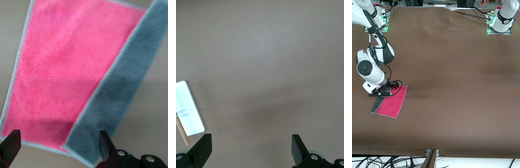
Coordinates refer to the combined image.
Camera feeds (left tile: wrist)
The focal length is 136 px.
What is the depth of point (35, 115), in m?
0.208
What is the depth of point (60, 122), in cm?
21.0
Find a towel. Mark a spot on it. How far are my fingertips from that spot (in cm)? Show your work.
Where the fingertips would meet: pixel (61, 133), depth ≈ 16.4 cm
Towel: pixel (69, 70), depth ≈ 19.9 cm
Forward = object depth - fingertip depth = 19.9 - 16.4 = 3.5 cm
Right of the fingertips ≈ 1.0 cm
Down from the fingertips ≈ -8.1 cm
Straight-line distance = sqrt(forward^2 + right^2 + down^2) = sqrt(3.5^2 + 1.0^2 + (-8.1)^2) = 8.9 cm
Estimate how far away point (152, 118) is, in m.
0.210
